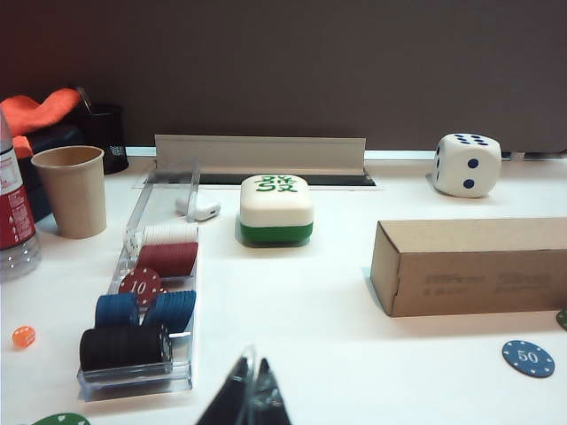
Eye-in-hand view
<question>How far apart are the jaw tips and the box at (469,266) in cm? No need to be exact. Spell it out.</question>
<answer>thirty-one centimetres</answer>
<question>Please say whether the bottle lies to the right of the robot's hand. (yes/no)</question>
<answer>no</answer>
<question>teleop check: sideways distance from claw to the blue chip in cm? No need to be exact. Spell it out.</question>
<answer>twenty centimetres to the right</answer>
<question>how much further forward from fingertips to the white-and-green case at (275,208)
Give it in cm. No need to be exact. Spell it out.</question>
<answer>thirty-three centimetres</answer>
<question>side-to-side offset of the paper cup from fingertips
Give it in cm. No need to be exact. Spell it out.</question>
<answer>twenty-four centimetres to the left</answer>
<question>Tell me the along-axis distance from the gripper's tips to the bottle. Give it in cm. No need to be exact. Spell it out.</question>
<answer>twenty-seven centimetres</answer>
